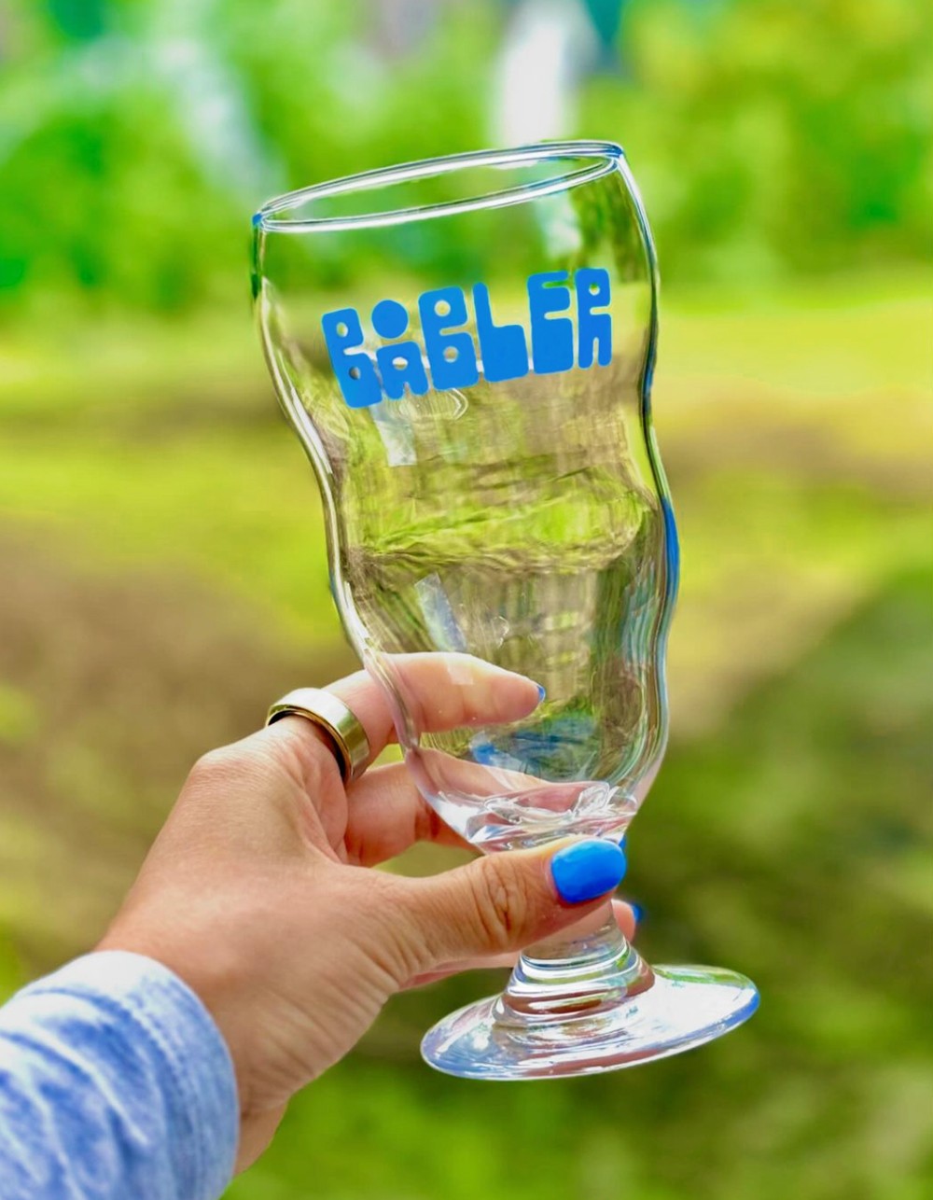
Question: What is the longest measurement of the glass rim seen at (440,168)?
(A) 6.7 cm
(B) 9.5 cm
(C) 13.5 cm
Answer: (A)

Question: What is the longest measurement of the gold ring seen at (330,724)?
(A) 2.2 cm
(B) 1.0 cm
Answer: (A)

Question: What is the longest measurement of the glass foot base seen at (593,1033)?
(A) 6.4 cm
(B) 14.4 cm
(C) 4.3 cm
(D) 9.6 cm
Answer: (A)

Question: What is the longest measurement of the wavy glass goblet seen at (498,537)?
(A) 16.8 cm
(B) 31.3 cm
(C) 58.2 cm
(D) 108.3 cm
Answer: (A)

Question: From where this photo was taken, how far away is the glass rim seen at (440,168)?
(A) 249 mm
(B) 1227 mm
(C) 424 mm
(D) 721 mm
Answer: (C)

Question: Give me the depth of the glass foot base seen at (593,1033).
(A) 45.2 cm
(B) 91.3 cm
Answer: (A)

